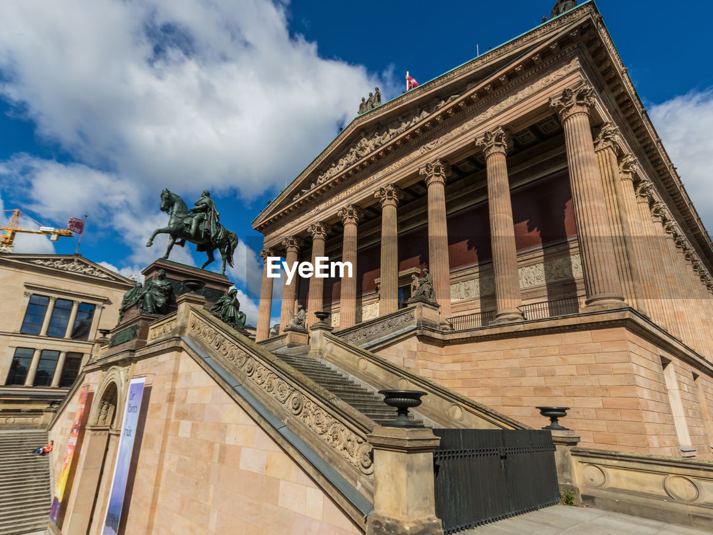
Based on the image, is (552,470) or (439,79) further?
(439,79)

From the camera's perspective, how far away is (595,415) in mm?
11651

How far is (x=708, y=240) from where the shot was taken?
34.1m

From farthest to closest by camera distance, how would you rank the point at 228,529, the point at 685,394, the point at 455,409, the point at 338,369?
1. the point at 685,394
2. the point at 338,369
3. the point at 455,409
4. the point at 228,529

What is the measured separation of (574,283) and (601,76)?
9366 millimetres

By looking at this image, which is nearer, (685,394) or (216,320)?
(216,320)

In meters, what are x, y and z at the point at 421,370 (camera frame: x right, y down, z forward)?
(2.39, 3.74, 14.60)

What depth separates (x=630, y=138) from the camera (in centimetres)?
2007

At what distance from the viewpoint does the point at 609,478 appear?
7.27 m

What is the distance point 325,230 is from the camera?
28786 mm

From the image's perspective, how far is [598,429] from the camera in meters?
11.5

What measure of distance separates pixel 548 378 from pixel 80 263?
44347mm

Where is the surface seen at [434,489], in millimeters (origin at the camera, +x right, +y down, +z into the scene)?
(982, 2766, 4993)

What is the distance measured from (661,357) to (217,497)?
15207mm

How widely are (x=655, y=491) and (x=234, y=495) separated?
7475 mm

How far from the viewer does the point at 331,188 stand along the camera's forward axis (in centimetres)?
2773

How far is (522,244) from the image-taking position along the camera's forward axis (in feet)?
68.0

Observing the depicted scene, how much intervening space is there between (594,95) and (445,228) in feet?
27.2

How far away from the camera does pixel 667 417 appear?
12291 mm

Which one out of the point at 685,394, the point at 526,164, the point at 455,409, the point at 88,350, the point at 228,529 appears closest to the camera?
the point at 228,529

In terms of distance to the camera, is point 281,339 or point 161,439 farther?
point 281,339

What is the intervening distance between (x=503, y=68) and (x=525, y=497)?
1780 cm

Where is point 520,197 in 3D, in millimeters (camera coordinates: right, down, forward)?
(8984, -3847, 21654)
